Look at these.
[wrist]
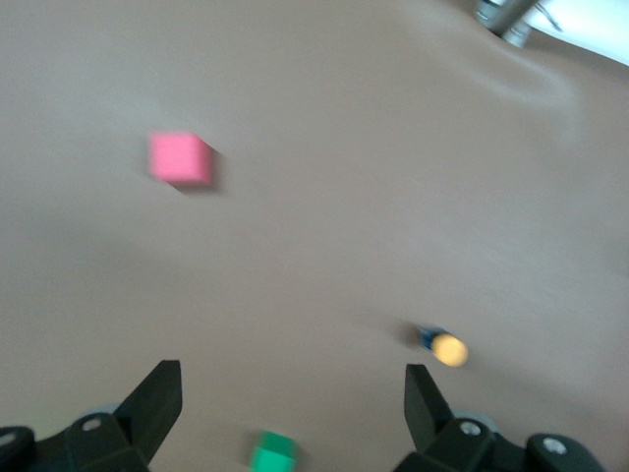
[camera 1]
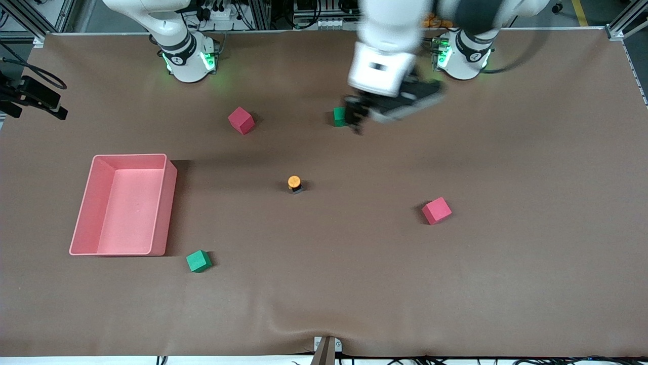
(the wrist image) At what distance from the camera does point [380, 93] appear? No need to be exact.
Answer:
around 23 inches
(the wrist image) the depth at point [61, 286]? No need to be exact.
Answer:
around 22 inches
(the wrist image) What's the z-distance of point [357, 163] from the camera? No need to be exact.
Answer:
around 23 inches
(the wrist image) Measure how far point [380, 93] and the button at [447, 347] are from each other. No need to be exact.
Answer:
around 15 inches
